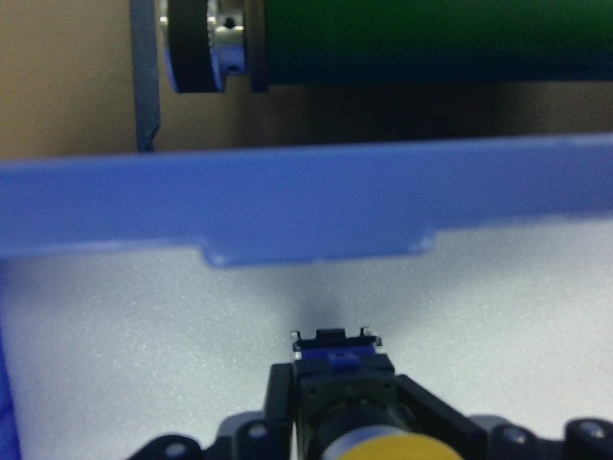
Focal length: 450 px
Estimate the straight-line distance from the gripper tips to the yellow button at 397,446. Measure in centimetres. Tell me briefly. The yellow button at 397,446 sits 6.4 centimetres from the gripper's fingertips.
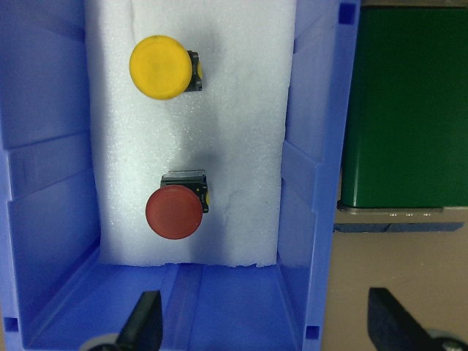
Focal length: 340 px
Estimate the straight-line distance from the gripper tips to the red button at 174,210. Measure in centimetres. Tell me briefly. The red button at 174,210 sits 9.3 centimetres from the gripper's fingertips.
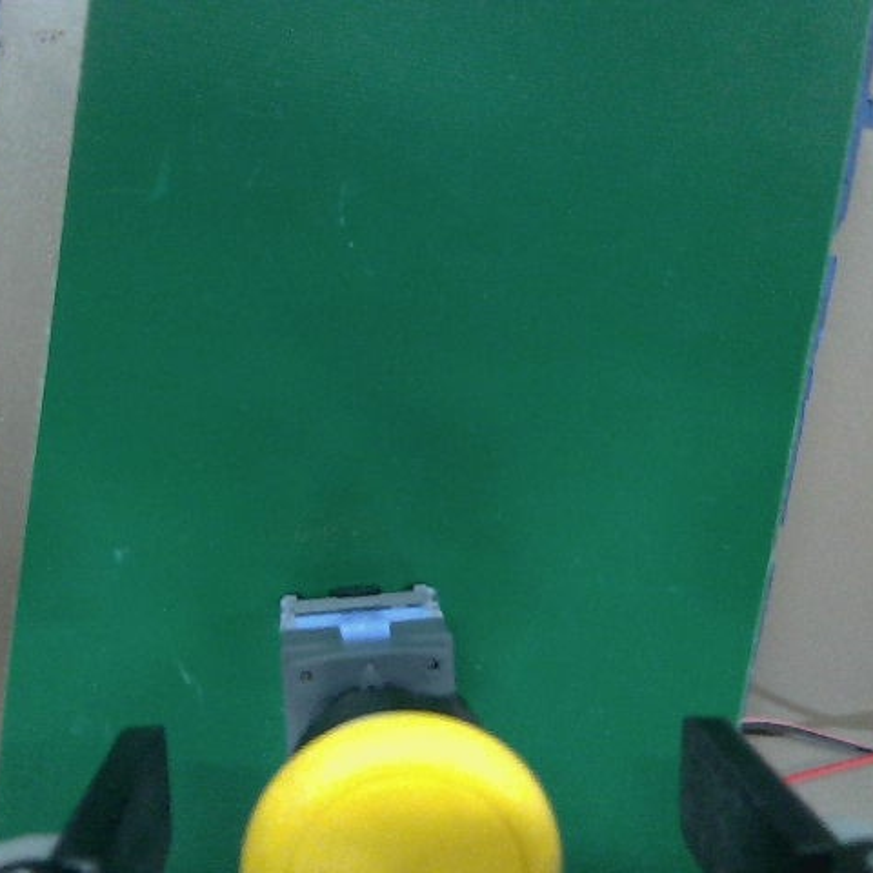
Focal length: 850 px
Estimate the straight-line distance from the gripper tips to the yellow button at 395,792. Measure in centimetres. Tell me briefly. The yellow button at 395,792 sits 6.7 centimetres from the gripper's fingertips.
